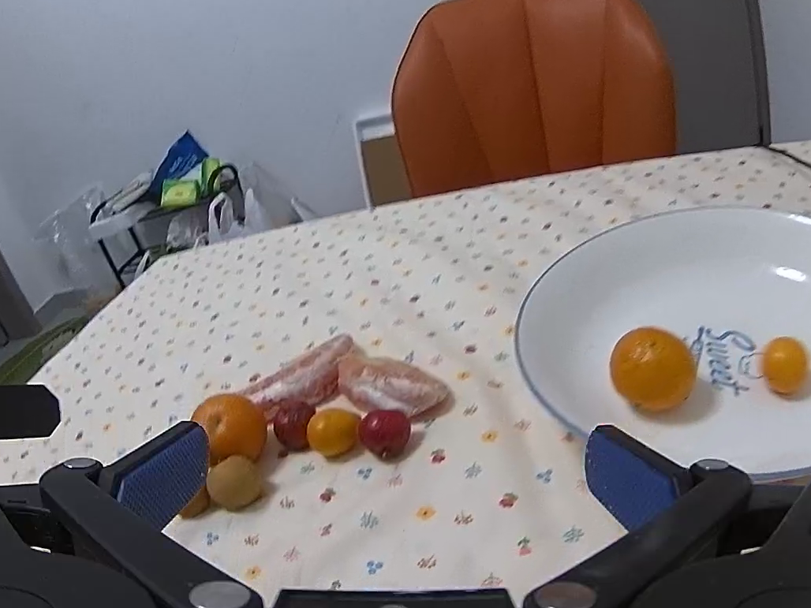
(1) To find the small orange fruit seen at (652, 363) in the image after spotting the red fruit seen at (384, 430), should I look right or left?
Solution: right
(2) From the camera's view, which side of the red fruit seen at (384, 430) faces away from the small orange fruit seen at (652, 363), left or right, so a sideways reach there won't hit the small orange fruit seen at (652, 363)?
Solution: left
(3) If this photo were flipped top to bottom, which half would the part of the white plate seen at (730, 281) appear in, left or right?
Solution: right
